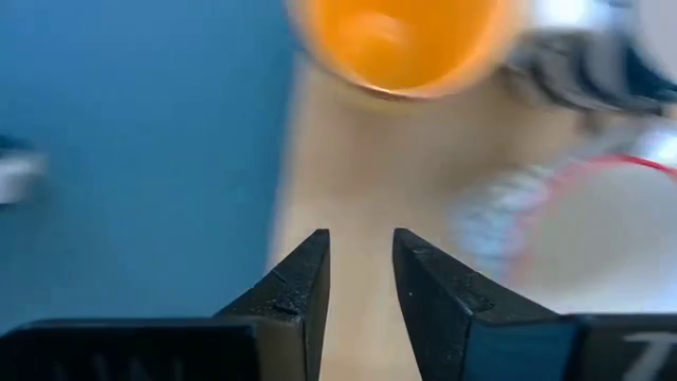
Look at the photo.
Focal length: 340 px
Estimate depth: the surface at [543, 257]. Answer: about 24.5 cm
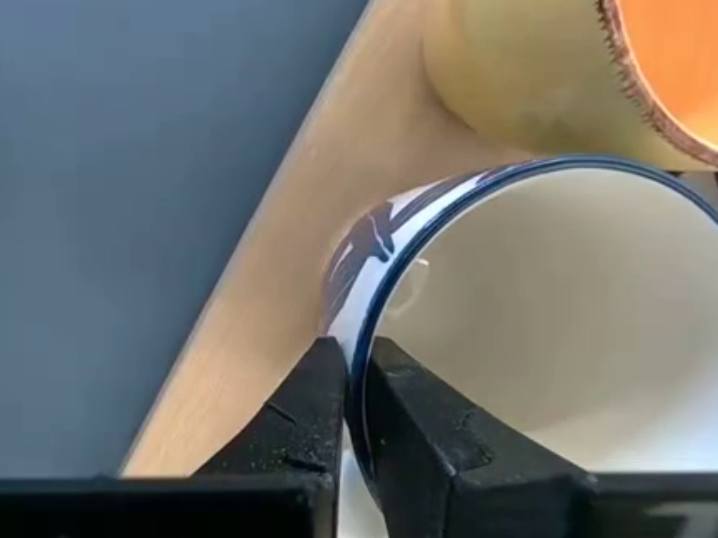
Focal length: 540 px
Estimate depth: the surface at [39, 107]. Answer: about 20.6 cm
